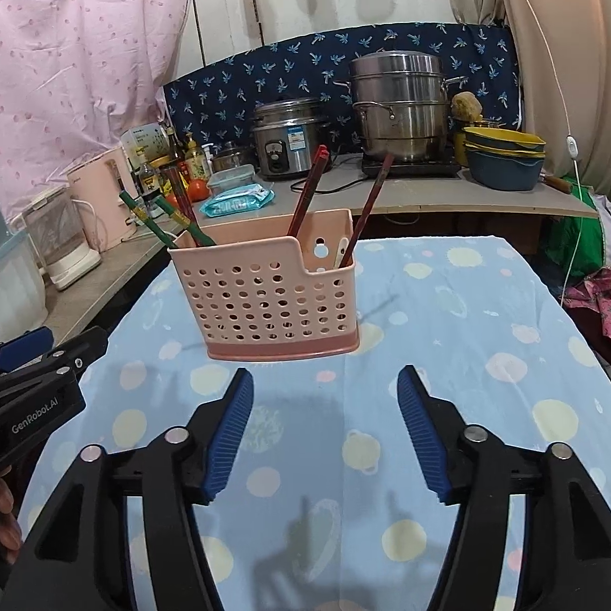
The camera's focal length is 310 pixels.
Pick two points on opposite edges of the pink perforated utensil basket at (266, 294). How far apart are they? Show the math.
True size ≈ 16.0 cm
Edges: (258, 217), (273, 360)
Size in the image = √((273 − 258)² + (360 − 217)²) = 144 px
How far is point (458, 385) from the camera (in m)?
0.279
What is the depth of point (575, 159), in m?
0.567
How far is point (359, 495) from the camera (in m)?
0.208
